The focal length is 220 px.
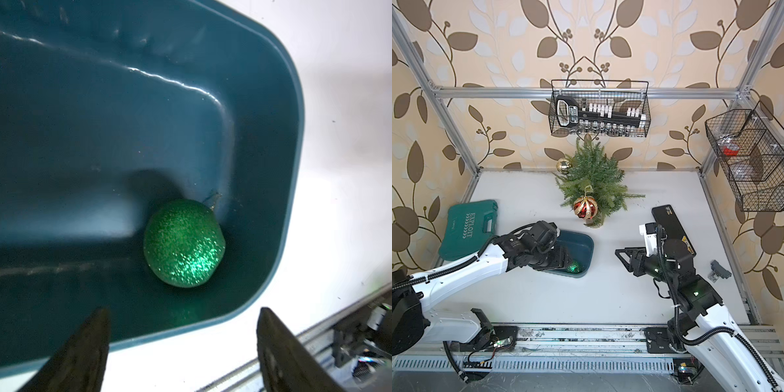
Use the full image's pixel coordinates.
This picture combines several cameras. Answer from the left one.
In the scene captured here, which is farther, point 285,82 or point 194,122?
point 194,122

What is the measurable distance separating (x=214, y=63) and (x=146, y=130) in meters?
0.063

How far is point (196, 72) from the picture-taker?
159mm

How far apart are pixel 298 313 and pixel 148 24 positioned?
12.83 inches

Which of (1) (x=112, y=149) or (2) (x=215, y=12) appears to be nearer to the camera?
(2) (x=215, y=12)

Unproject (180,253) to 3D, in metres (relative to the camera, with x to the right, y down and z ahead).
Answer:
(-0.010, 0.034, 0.140)

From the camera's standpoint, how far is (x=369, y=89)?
11.00 inches

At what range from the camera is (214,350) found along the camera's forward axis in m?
0.231

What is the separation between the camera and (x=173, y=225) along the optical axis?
14.4 cm

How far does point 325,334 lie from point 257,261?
0.839ft

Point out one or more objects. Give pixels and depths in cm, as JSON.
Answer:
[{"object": "dark teal plastic bin", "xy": [292, 136], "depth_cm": 14.8}]

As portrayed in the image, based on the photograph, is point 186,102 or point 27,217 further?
point 186,102

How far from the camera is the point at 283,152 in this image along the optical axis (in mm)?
154

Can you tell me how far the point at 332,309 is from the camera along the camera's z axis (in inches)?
12.79

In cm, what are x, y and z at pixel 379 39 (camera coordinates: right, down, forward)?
(21.7, -17.4, 27.2)

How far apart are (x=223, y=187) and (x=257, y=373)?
8.81 inches

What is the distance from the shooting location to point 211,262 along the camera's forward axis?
145 millimetres

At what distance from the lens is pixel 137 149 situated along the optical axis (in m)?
0.160
